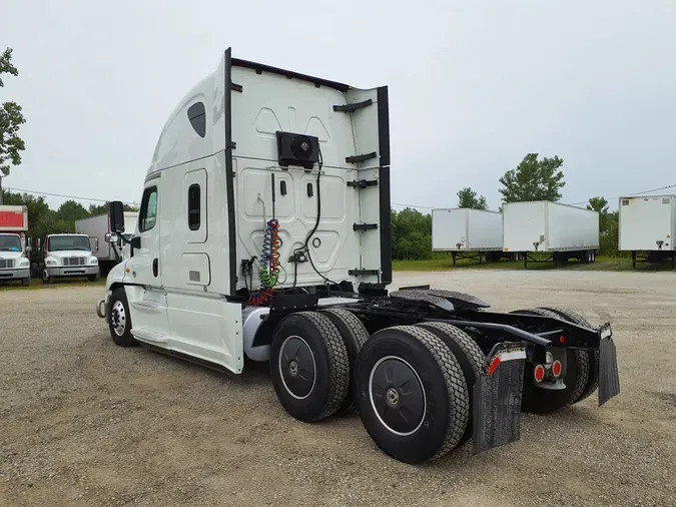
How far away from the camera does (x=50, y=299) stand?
15.8m

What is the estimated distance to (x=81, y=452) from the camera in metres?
3.96

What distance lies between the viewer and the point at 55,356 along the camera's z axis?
24.0 feet

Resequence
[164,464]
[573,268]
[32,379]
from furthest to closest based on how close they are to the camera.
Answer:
[573,268], [32,379], [164,464]

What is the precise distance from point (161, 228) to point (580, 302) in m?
10.6

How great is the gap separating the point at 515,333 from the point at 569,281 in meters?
17.9

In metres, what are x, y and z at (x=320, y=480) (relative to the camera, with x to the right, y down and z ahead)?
(-0.11, 1.43, 3.44)

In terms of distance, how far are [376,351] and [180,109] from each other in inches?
155

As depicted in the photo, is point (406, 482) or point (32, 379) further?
point (32, 379)

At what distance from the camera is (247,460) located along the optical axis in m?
3.77

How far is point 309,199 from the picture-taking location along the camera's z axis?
6.17m

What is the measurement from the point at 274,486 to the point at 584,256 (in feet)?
110

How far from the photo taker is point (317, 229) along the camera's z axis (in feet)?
20.5

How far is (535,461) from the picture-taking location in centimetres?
370

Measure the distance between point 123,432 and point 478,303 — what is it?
3170 mm

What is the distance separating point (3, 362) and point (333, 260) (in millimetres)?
4493

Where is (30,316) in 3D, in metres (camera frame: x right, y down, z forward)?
(-6.62, 1.35, 11.72)

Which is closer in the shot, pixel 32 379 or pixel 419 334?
pixel 419 334

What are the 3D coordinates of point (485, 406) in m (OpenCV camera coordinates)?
(0.89, 0.93, 3.30)

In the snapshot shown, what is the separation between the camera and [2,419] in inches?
185

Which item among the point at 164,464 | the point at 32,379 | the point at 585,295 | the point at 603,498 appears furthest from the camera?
the point at 585,295

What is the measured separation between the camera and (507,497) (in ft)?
10.5

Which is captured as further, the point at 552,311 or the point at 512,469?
the point at 552,311
